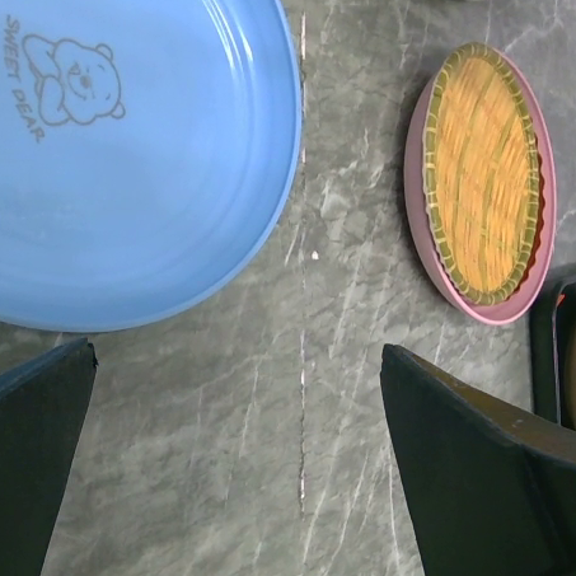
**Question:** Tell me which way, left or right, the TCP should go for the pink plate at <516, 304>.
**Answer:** right

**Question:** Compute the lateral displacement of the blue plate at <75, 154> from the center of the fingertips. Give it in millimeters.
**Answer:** left: 66

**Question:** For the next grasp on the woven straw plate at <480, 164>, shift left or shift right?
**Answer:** right

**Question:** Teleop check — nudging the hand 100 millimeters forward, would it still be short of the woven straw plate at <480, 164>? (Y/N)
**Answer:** Y.

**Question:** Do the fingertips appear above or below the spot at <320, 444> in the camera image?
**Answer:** Above.

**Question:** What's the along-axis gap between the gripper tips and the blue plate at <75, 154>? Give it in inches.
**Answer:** 3.3

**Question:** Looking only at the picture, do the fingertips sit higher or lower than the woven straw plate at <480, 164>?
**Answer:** Lower.

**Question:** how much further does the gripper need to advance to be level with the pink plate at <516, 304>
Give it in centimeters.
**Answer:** 15.6

